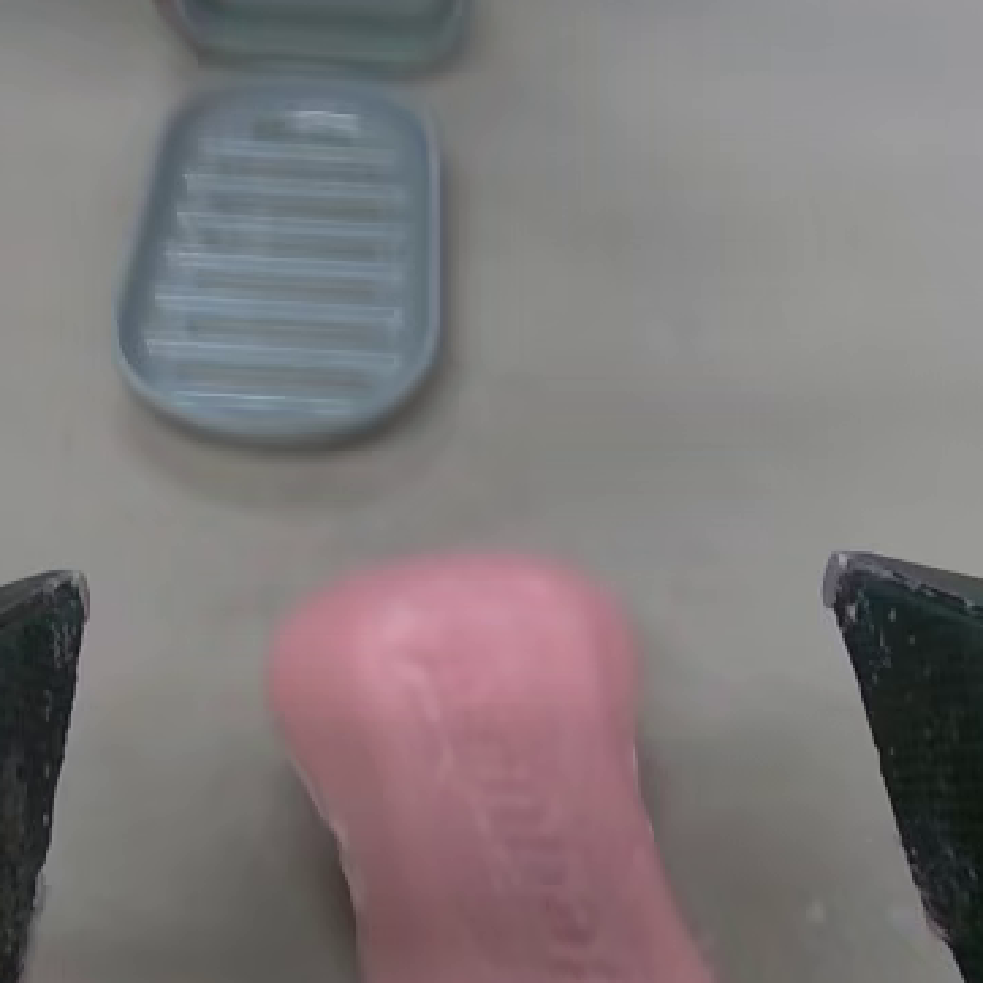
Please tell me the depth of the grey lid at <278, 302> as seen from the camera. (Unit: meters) Close to 0.211 m.
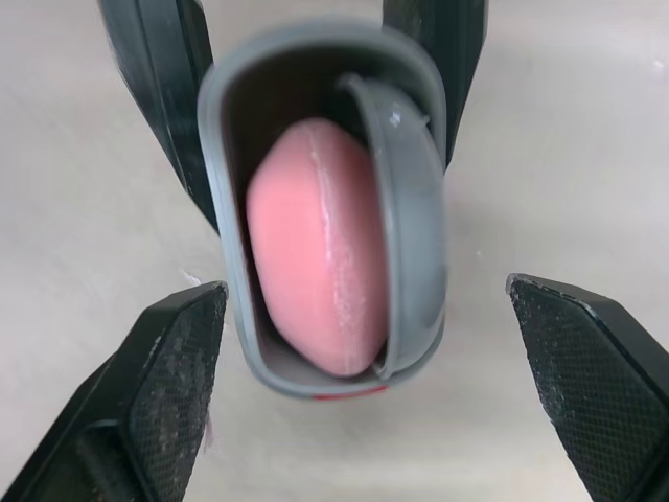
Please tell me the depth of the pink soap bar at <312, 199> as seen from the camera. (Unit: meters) Close to 0.069 m.
